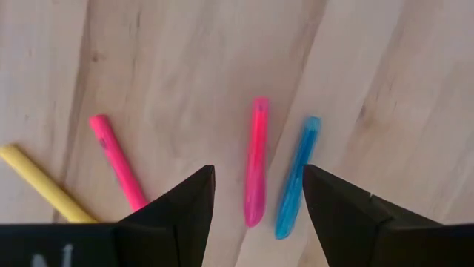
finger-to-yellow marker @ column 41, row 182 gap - 15cm
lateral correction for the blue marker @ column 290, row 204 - Right
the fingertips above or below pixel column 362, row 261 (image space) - Above
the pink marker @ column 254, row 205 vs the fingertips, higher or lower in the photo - Lower
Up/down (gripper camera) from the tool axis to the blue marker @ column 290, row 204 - Down
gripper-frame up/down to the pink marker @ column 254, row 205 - Down: 5cm
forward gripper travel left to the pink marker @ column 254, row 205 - 4cm
